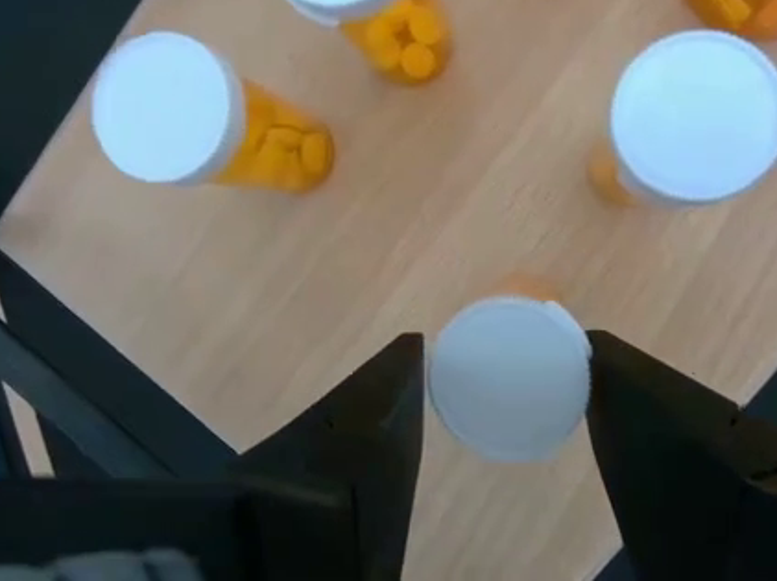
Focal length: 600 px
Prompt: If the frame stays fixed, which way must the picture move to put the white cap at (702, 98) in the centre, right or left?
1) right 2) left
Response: 2

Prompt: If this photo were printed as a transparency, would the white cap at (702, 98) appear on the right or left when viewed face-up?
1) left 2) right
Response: 2

